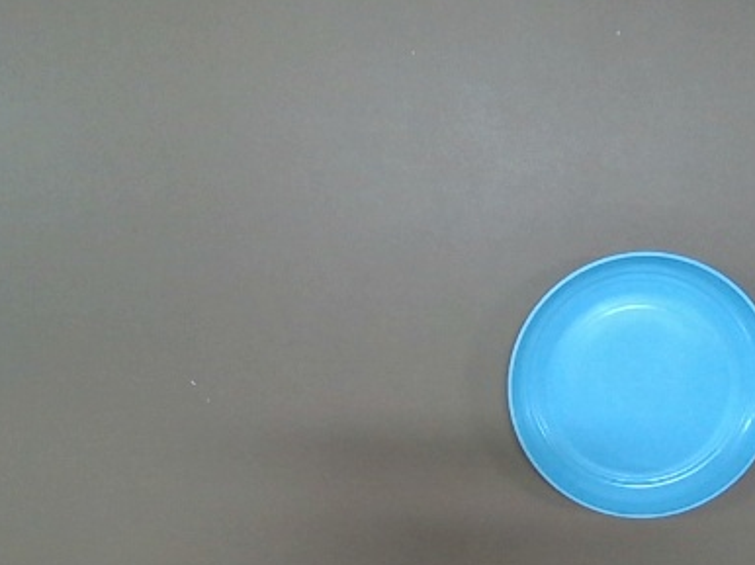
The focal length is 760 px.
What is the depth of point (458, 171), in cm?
56.3
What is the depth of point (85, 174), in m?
0.573
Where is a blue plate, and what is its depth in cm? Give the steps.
Pixel: (646, 362)
Opposite edges: (644, 253), (644, 517)
Apparent size = 517 − 253 = 264 px
Real size ≈ 19.5 cm
Distance = focal length × real size / apparent size = 760 × 19.5 / 264 = 56.1 cm
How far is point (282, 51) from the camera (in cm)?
55.6
